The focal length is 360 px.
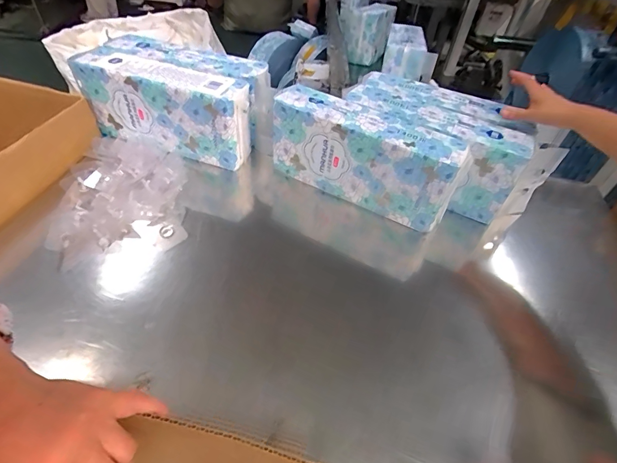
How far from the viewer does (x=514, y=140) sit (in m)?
0.614

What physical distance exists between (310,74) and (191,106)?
58.6 centimetres

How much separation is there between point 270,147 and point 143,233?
0.313 metres

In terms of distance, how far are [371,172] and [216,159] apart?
31.8cm

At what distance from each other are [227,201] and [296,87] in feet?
0.947

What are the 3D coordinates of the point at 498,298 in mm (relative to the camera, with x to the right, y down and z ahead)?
(396, 138, 747)

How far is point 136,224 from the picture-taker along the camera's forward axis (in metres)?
0.632

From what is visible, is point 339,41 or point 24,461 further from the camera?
point 339,41

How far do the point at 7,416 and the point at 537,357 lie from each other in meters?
0.800

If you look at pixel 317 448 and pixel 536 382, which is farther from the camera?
pixel 536 382

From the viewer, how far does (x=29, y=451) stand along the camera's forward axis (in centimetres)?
24.1

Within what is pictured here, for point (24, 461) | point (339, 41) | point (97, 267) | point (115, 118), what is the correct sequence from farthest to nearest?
point (339, 41), point (115, 118), point (97, 267), point (24, 461)

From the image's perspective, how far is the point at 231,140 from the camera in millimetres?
696

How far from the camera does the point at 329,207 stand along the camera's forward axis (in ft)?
2.474

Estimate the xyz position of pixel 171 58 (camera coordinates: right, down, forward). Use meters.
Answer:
(-0.275, -0.349, 0.724)

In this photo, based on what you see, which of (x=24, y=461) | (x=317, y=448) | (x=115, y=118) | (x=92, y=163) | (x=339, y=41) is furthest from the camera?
(x=339, y=41)

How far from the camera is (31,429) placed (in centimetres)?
24.8

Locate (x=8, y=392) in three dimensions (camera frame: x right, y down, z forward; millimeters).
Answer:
(-215, 115, 257)

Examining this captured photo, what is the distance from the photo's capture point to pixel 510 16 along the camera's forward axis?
83.89 inches

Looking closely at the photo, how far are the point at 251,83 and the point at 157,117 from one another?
195 mm

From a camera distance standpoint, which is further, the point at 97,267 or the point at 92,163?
the point at 92,163

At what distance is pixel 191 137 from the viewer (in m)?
0.713

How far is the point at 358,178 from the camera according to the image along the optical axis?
2.195 ft
